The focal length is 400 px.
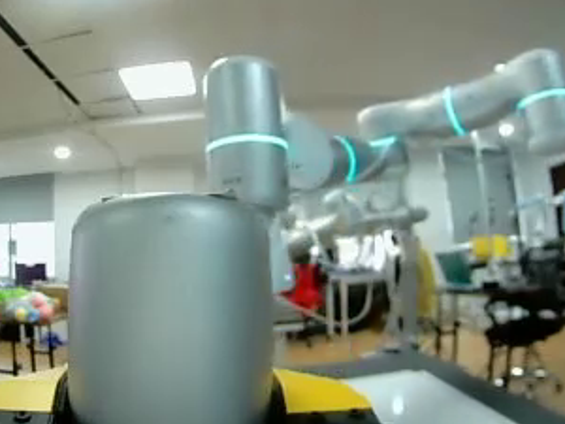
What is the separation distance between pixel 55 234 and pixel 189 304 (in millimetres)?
5483

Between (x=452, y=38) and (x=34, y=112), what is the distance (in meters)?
4.027

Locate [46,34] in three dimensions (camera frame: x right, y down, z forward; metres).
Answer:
(-1.563, -1.251, 2.200)

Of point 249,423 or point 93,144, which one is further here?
point 93,144

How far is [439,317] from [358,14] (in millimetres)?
2199

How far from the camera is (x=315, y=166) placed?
22.13 inches

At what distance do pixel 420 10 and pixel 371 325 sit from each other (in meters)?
3.493

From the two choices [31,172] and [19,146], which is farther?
[31,172]

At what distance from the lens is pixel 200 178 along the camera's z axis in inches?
199.97

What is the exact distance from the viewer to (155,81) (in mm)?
3251

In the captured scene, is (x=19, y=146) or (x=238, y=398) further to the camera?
(x=19, y=146)

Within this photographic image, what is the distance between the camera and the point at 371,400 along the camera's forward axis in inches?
23.09

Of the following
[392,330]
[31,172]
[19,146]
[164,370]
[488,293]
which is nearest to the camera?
[164,370]

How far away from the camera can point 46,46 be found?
2338mm

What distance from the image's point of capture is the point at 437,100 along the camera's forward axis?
2.356ft

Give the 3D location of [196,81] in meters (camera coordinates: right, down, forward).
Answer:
(-0.737, -1.176, 3.406)

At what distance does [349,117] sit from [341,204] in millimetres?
3180

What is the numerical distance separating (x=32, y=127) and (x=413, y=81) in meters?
4.122

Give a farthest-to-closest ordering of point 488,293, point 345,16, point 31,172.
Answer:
point 31,172 > point 345,16 > point 488,293

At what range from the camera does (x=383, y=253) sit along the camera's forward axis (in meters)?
4.744

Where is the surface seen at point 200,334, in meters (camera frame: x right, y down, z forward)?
(-0.016, 0.025, 0.078)

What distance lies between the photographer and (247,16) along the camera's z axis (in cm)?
255.9

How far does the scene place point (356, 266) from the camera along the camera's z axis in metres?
4.663
